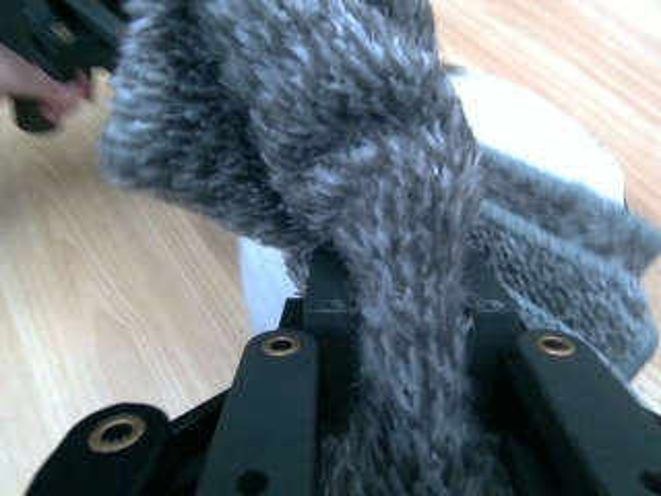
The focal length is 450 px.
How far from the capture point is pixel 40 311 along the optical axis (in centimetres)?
27.9

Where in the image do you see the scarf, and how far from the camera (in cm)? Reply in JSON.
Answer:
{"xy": [403, 342], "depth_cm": 7.1}

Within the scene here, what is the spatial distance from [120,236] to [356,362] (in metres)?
0.26

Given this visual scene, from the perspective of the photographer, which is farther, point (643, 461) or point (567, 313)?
point (567, 313)

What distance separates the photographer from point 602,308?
0.12 meters

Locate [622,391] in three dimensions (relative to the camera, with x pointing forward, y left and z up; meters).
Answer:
(0.059, -0.040, -0.020)

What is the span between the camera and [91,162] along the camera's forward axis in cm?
32.5

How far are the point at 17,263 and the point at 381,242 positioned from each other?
30.5 cm

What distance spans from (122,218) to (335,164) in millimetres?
257

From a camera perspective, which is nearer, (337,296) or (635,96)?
(337,296)

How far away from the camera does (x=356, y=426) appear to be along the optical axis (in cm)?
7.3

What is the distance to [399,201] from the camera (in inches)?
2.97

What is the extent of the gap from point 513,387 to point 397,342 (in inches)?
0.74

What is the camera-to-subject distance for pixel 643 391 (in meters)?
0.20

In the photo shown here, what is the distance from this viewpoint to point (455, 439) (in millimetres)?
68

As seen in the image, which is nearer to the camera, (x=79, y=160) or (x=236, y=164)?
(x=236, y=164)

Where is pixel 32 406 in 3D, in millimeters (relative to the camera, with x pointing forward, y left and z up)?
(254, 163, -87)

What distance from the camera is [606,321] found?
0.388 feet
